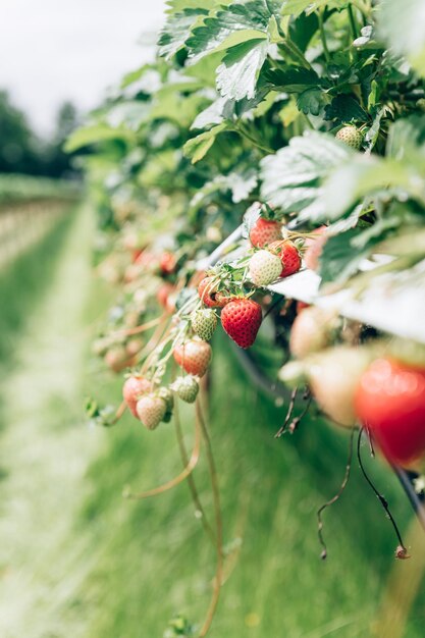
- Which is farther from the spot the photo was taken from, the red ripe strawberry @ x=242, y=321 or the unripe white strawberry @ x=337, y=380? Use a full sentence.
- Of the red ripe strawberry @ x=242, y=321 and the unripe white strawberry @ x=337, y=380, the more remote from the camera is the red ripe strawberry.
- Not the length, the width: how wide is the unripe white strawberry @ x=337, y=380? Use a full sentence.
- The real width of the unripe white strawberry @ x=337, y=380 is roughly 0.026 m.
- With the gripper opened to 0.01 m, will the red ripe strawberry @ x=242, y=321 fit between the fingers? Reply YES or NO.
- NO
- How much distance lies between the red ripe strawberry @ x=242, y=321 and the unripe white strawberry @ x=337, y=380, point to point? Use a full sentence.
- The distance of the red ripe strawberry @ x=242, y=321 from the unripe white strawberry @ x=337, y=380 is about 0.162 m.
